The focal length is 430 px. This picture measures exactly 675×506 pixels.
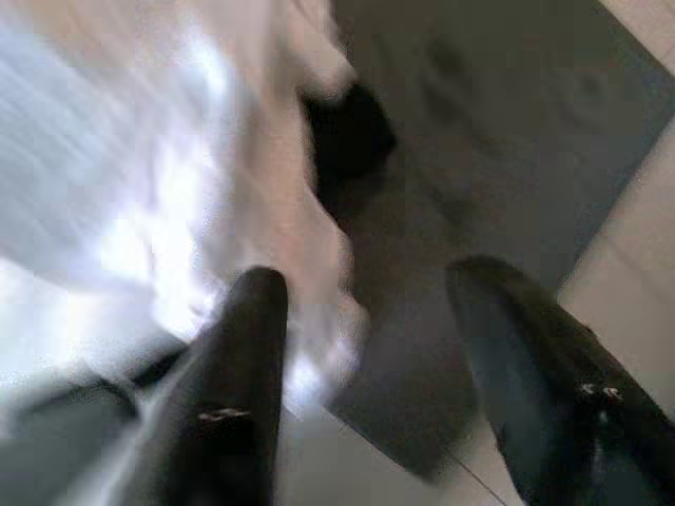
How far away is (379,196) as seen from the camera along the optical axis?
405 millimetres

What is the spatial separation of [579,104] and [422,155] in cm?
21.2

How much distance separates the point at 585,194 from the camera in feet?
1.574

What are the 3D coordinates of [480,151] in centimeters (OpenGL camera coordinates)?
(14.7, 10.4, -44.2)

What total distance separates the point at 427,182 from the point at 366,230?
8.2 centimetres

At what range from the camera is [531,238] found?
45.7cm

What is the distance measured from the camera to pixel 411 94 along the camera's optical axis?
0.423 meters

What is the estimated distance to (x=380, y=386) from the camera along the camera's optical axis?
1.342ft

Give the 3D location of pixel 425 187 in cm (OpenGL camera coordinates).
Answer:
(8.5, 6.4, -42.2)

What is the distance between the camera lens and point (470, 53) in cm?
44.5

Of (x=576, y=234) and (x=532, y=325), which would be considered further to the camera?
(x=576, y=234)

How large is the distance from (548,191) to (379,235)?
208 millimetres

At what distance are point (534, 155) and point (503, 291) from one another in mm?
437

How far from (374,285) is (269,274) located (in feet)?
1.012

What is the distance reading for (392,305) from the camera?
0.407 metres

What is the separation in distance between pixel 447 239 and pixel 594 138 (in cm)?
22.8

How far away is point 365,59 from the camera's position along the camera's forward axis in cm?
41.1

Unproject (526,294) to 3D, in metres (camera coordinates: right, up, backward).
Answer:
(0.034, -0.008, -0.076)

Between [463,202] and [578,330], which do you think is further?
[463,202]

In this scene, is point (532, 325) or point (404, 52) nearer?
point (532, 325)

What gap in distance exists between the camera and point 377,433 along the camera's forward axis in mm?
416
